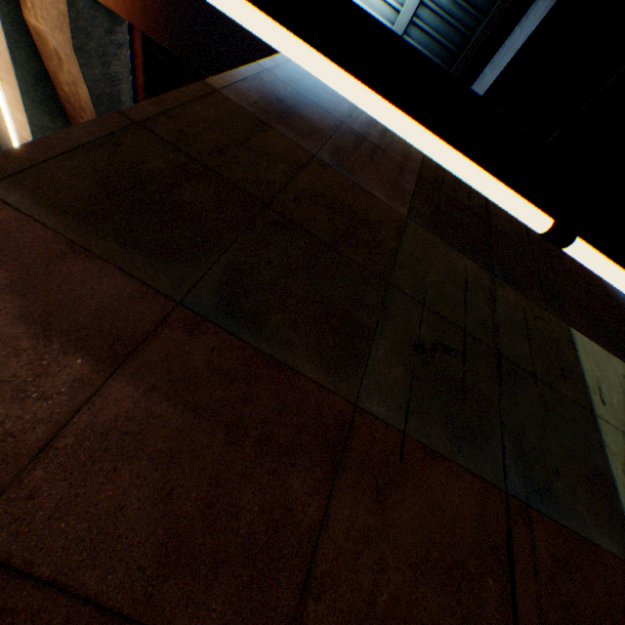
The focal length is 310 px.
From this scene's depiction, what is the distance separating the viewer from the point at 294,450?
2047 mm

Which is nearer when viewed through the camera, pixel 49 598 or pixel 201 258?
pixel 49 598

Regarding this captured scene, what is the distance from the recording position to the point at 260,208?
3.19m

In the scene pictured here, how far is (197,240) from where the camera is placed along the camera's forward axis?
263 centimetres

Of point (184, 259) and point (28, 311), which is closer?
point (28, 311)

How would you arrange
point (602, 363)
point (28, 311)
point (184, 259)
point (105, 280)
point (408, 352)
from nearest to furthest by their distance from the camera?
1. point (28, 311)
2. point (105, 280)
3. point (184, 259)
4. point (408, 352)
5. point (602, 363)

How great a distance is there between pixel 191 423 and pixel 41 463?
69 centimetres

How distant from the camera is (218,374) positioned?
210 centimetres

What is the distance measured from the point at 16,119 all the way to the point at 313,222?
41.4ft

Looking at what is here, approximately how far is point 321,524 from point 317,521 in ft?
0.10

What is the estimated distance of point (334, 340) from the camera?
2.68 m

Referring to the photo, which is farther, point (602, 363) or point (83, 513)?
point (602, 363)

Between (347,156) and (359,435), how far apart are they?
13.0ft

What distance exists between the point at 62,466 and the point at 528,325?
4.97 meters

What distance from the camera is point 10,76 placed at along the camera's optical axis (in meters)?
8.95

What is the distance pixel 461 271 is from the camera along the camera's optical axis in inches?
166

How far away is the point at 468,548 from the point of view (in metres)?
2.19

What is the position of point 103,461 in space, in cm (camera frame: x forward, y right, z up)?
(161, -108, -77)

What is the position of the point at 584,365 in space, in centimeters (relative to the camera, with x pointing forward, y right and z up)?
(427, 371, -73)

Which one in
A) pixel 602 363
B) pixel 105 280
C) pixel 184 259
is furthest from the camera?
pixel 602 363

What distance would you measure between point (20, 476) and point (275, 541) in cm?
130

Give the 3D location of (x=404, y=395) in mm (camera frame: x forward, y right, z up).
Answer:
(2682, 792, -708)

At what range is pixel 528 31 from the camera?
5719 millimetres
